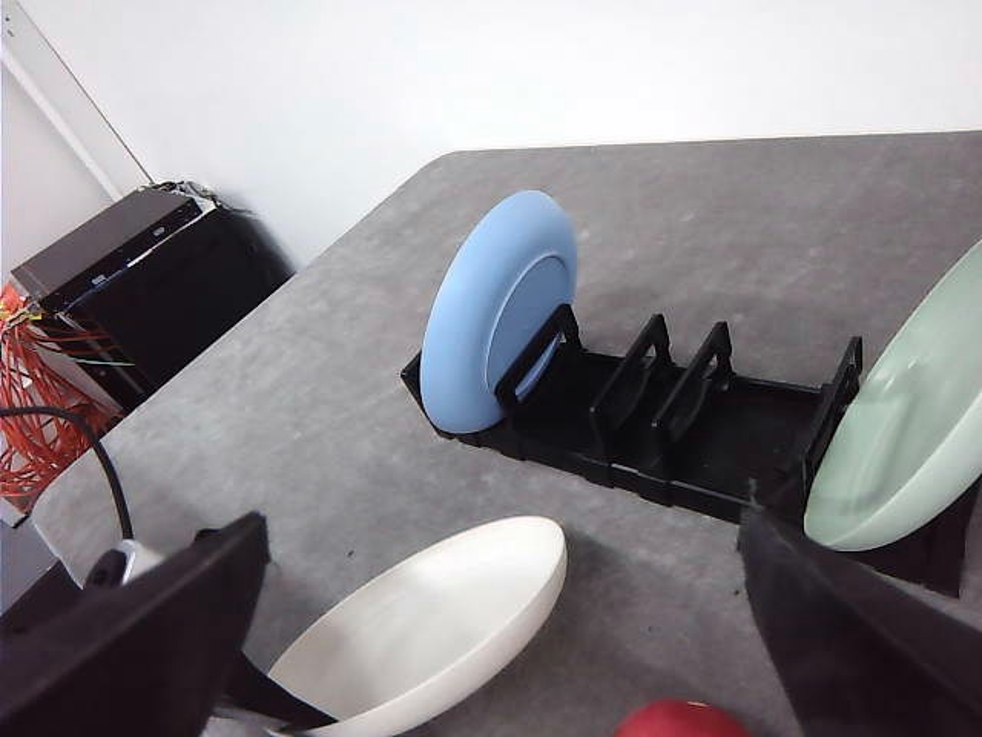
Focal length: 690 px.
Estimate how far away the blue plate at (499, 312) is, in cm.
51.5
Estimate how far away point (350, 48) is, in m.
1.090
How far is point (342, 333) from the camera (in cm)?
82.7
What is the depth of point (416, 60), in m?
1.025
